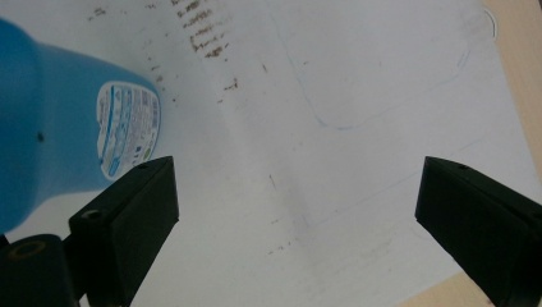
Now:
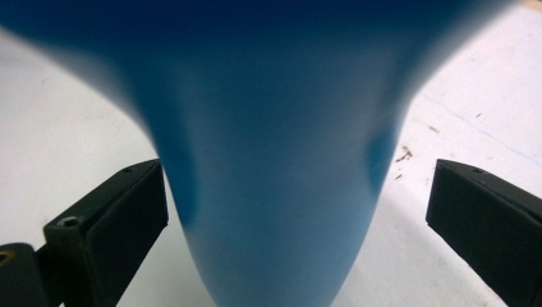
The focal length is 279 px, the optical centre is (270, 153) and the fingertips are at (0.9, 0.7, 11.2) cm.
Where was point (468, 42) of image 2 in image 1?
out of view
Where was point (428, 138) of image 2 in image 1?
[256, 75]
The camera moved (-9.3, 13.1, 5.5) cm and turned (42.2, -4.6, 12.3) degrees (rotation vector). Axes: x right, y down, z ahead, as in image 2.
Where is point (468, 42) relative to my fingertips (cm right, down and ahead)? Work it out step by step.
Match in image 1: out of view, so can't triangulate
Estimated depth ~ 25.5 cm
Right of the camera ~ 18.3 cm
Down from the camera ~ -10.2 cm
Offset = (right, down, depth) - fingertips = (18.3, -10.2, 25.5) - (0.9, 0.7, 11.2) = (17.4, -10.9, 14.3) cm
Would closing now pinch that exact spot? no
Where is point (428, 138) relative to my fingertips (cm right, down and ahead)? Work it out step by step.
Match in image 1: (256, 75)
Lens distortion: small
Corrected for the turn = (256, 75) rotated by (-42.2, 4.6, -12.3) degrees = (286, 294)
Shift in y = 294 - 138 = 156 px
Pixels from centre = 294 - 153 = 141 px
Depth = (focal length * move down - pixels from centre * move ahead) / shift = (279 * 13.1 - 141 * 5.5) / 156 = (3654.9 - 775.5) / 156 = 2879.4 / 156 = 18.5 cm
Right of the camera = (x - centre x) * depth / focal length = (428 - 270) * 18.5 / 279 = 10.5 cm
Down from the camera = (y - centre y) * depth / focal length = (138 - 153) * 18.5 / 279 = -1.0 cm
Offset = (right, down, depth) - fingertips = (10.5, -1.0, 18.5) - (0.9, 0.7, 11.2) = (9.6, -1.7, 7.3) cm
Would closing now pinch that exact spot? no
